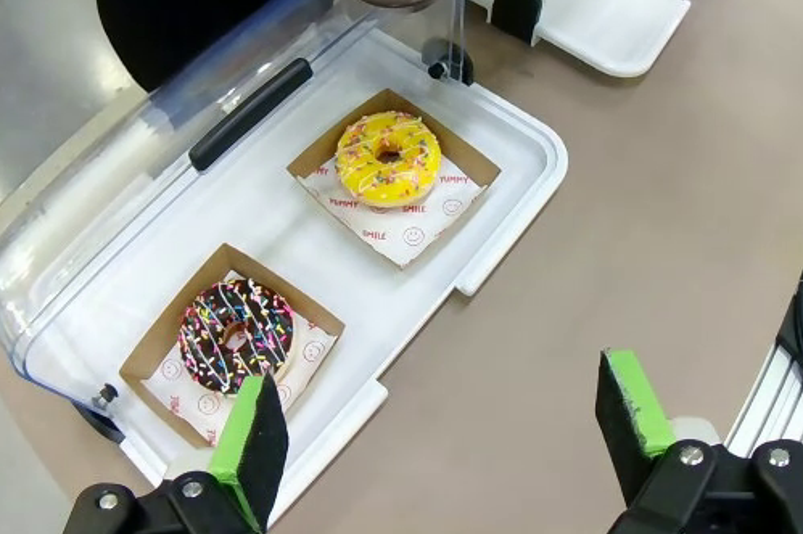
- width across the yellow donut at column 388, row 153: 9.0 centimetres
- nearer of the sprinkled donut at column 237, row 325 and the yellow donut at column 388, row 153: the sprinkled donut
